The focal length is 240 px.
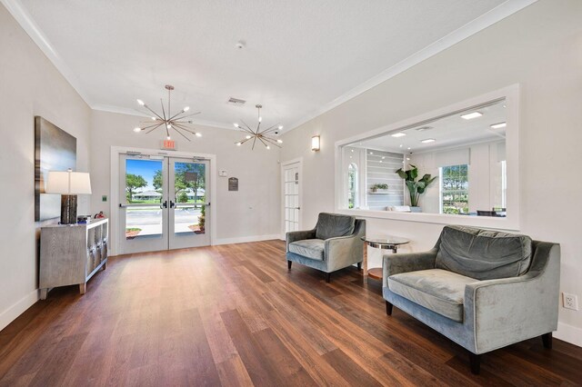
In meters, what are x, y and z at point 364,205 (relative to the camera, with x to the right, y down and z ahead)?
(1.54, 0.26, 4.98)

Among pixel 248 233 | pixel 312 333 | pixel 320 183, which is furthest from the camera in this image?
pixel 248 233

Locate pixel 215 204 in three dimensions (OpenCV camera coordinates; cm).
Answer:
(-178, 27, 562)

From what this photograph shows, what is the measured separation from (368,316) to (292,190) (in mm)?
3929

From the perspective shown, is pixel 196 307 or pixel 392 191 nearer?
pixel 196 307

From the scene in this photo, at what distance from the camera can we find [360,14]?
91.9 inches

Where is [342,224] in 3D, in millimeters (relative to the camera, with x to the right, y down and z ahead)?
(829, 506, 3824)

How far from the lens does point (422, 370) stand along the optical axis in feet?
5.30

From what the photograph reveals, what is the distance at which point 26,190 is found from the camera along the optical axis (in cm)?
250

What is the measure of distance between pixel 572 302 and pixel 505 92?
187cm

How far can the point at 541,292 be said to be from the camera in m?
1.75

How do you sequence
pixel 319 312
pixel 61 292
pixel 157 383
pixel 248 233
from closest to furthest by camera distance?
pixel 157 383
pixel 319 312
pixel 61 292
pixel 248 233

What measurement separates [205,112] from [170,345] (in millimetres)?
4276

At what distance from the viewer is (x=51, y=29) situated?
2.52 m

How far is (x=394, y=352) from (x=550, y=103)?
2422 millimetres

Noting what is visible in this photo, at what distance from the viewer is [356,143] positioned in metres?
4.24

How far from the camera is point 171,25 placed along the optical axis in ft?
8.08

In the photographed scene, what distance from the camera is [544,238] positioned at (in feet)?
6.62

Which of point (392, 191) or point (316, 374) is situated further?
point (392, 191)

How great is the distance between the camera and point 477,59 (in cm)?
243

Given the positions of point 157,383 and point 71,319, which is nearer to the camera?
point 157,383

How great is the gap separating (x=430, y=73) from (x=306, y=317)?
3128 mm

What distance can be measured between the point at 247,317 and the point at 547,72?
3454 millimetres
